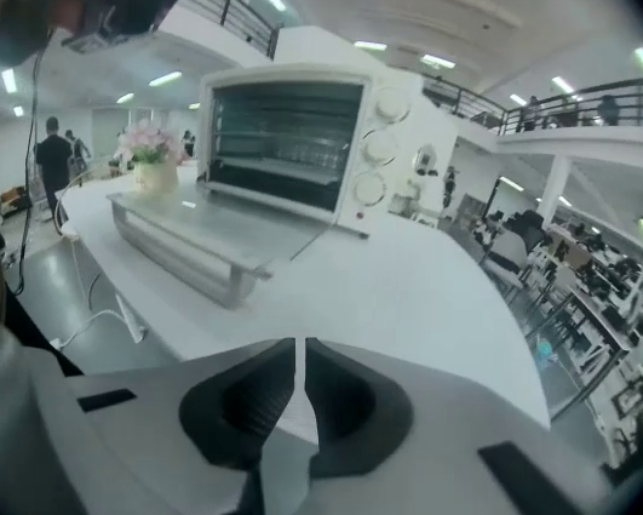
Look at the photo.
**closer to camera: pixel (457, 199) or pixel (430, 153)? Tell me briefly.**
Out of pixel (457, 199) and pixel (430, 153), closest to the camera is pixel (430, 153).

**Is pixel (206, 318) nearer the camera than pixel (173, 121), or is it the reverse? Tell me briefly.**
Between pixel (206, 318) and pixel (173, 121), the one that comes first in depth is pixel (206, 318).

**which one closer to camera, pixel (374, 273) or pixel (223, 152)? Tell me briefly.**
In the depth comparison of pixel (374, 273) and pixel (223, 152), the closer one is pixel (374, 273).

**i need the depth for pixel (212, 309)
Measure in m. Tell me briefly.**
Relative to the camera, pixel (212, 309) sits at a depth of 0.147 m.

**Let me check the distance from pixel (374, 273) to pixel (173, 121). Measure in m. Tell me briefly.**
The 3D distance between pixel (374, 273) and pixel (173, 121) comes to 6.461 m.

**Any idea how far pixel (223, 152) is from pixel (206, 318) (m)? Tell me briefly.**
Going straight from pixel (223, 152) to pixel (206, 318) covers 0.401 m.

